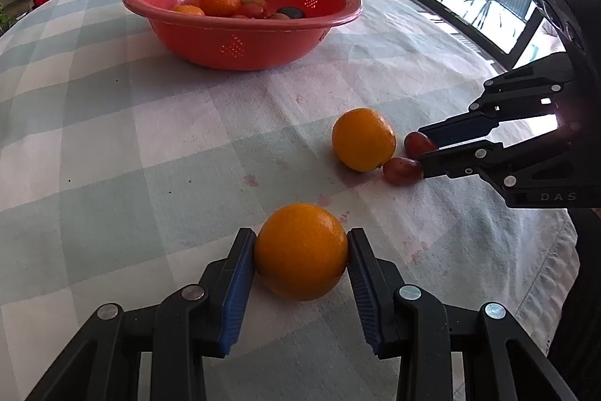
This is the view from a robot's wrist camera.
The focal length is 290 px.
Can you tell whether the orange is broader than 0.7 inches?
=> Yes
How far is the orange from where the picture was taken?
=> Approx. 3.9 inches
